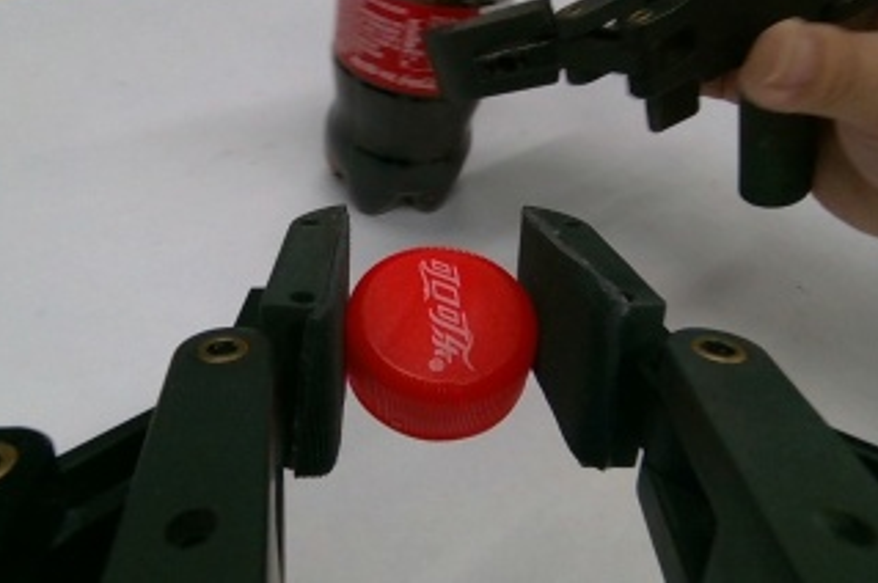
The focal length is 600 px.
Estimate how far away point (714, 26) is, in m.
0.16
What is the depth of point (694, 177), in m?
0.31
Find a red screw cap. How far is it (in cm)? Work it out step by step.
Pixel: (439, 342)
Endpoints: (441, 248), (441, 438)
Span in pixels = 438 - 248 = 190 px
Real span ≈ 3.0 cm
Depth = focal length × real span / span in pixels = 600 × 3.0 / 190 = 9.5 cm
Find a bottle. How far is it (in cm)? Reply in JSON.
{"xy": [403, 75], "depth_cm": 20.5}
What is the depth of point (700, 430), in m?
0.06
